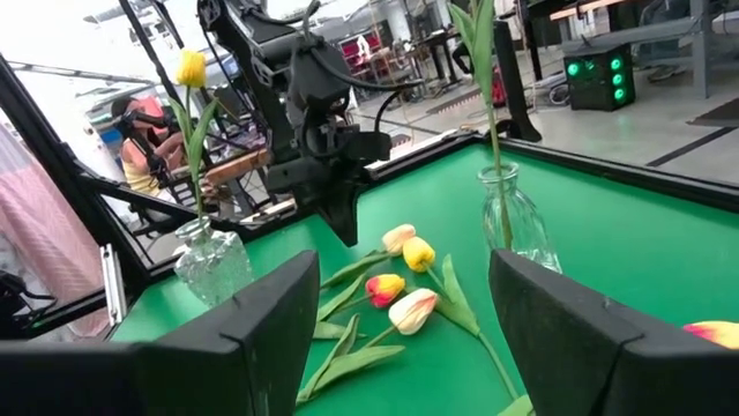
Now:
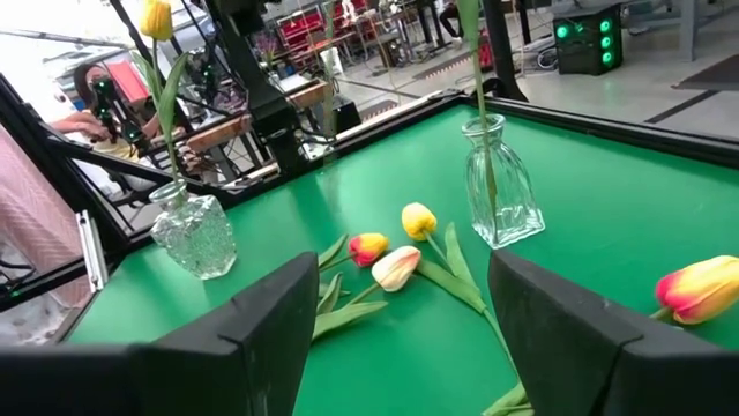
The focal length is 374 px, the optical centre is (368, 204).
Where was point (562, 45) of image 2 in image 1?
[574, 82]
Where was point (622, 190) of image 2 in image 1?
[639, 235]
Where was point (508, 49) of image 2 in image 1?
[520, 85]
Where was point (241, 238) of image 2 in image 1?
[259, 274]
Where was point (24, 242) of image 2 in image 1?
[45, 270]
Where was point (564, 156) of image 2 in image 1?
[578, 199]
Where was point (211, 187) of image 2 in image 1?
[230, 223]
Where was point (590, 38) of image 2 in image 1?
[602, 76]
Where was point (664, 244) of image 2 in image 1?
[684, 293]
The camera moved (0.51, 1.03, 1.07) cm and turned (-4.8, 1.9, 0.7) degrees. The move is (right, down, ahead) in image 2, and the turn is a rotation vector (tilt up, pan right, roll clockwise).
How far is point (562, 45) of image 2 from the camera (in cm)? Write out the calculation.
Match in image 1: (574, 82)
Lens distortion: small
Corrected for the turn = (574, 82) rotated by (4.8, -1.9, -0.7) degrees = (563, 46)
Shift in x = 563 − 562 = 1 px, too small to triangulate
Depth by eye ≈ 328.0 cm
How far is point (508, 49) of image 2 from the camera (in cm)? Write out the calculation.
Match in image 1: (520, 85)
Lens distortion: small
Corrected for the turn = (520, 85) rotated by (4.8, -1.9, -0.7) degrees = (508, 49)
Shift in x = 508 − 508 = 0 px, too small to triangulate
Depth by eye ≈ 298.6 cm
